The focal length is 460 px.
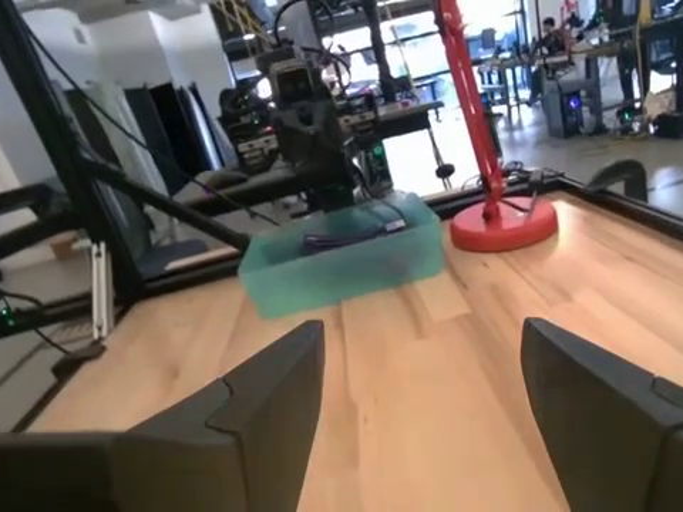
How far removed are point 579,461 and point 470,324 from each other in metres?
0.380

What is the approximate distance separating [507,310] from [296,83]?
0.369m

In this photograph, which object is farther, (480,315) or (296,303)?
(296,303)

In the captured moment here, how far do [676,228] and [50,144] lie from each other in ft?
2.712

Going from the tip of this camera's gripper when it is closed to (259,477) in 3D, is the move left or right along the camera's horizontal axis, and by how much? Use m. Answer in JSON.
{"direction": "left", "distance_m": 0.032}

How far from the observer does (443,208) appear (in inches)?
30.21

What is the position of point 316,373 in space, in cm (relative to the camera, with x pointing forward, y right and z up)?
(9.4, -0.5, -2.4)

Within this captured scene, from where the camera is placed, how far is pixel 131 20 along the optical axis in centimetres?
491.2

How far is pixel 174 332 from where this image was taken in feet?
2.046

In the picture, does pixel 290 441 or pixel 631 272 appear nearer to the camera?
pixel 290 441

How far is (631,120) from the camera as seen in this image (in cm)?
425.7

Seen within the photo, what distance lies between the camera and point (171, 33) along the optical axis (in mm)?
5006

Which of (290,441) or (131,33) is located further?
(131,33)

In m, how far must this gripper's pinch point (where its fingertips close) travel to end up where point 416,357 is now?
0.326

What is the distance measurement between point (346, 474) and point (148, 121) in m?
4.982

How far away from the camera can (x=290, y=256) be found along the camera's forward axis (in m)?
0.741

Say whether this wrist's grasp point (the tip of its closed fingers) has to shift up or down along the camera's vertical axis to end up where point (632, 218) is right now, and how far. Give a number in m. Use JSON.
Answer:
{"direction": "up", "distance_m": 0.069}

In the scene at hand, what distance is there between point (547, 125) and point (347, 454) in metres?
5.631

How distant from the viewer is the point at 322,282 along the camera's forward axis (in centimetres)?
56.6

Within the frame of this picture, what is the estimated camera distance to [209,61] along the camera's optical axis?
5.149 m

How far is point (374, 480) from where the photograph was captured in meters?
0.306

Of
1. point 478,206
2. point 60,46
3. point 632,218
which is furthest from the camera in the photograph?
point 60,46

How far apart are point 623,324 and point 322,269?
0.325 metres

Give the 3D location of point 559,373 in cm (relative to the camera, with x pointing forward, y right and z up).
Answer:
(8.4, 4.1, -2.2)

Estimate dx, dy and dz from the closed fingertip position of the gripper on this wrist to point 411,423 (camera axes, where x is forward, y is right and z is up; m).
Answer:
(0.237, 0.033, -0.107)

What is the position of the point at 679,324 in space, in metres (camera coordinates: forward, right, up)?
(0.360, 0.282, -0.058)

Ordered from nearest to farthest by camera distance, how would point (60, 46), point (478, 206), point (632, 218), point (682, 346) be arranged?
point (682, 346)
point (632, 218)
point (478, 206)
point (60, 46)
